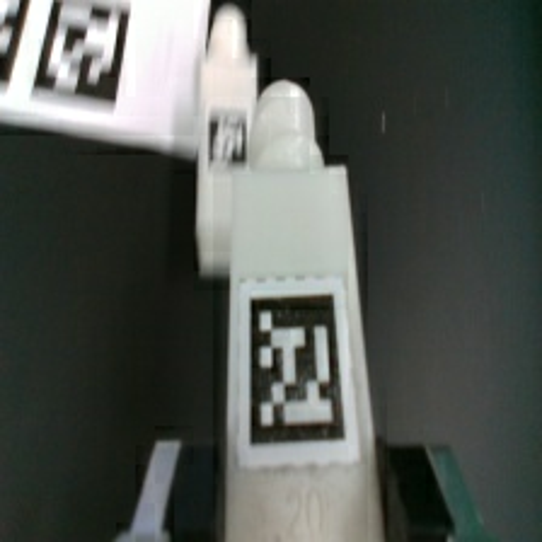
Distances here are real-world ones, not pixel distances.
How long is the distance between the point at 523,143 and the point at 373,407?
0.503 feet

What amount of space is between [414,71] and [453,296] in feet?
0.297

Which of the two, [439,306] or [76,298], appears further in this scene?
[439,306]

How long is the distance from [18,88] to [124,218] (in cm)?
7.8

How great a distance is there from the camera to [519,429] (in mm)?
219

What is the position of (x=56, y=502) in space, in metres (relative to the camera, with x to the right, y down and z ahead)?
(-0.103, 0.063, 0.182)

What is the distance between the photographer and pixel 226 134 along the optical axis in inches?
7.87

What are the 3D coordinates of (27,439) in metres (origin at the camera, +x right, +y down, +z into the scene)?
(-0.120, 0.047, 0.185)

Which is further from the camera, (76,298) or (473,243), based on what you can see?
(473,243)

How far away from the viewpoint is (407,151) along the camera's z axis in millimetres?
246

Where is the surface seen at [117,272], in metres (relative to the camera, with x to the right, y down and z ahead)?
(-0.085, 0.002, 0.207)

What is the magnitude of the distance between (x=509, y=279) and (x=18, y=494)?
0.911 ft

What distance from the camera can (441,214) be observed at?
0.787 feet

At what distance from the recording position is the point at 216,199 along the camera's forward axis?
0.631ft

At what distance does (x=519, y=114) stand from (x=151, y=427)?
26.3 cm

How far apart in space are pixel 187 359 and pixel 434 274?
148mm

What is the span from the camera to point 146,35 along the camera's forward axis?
0.785ft

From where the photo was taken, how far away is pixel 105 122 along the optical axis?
223 millimetres

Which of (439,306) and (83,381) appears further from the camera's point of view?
(439,306)

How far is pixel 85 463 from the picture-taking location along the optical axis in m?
0.187

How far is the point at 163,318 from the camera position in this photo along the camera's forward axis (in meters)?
0.205
